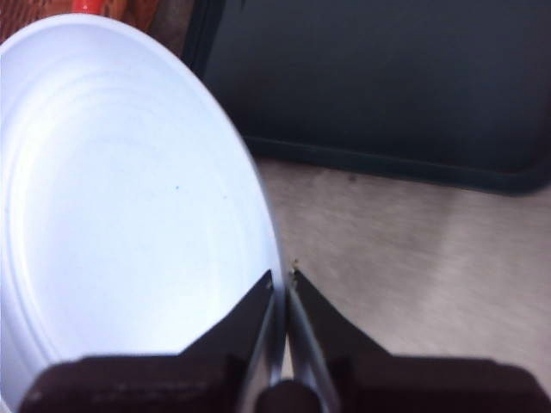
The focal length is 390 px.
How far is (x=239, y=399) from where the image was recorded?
2.79 inches

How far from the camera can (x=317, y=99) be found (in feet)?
0.871

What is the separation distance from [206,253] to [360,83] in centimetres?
16.3

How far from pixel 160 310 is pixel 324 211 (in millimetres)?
126

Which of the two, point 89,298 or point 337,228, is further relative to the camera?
point 337,228

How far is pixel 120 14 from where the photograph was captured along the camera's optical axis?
283mm

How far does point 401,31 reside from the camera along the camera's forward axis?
0.249m

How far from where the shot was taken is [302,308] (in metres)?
0.101

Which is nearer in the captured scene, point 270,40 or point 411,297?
point 411,297

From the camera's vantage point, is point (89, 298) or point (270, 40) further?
point (270, 40)

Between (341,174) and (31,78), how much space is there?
0.174 meters

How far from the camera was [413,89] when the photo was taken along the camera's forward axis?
24.1 cm

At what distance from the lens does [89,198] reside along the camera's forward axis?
0.571 feet

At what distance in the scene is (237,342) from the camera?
0.084 m

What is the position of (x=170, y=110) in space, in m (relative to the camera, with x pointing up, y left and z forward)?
(0.035, 0.042, 0.145)

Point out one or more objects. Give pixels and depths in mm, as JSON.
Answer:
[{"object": "blue plate", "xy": [130, 189], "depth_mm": 164}]

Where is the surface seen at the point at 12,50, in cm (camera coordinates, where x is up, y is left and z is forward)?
(6.1, 10.6, 15.2)

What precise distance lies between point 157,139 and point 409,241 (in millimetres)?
155
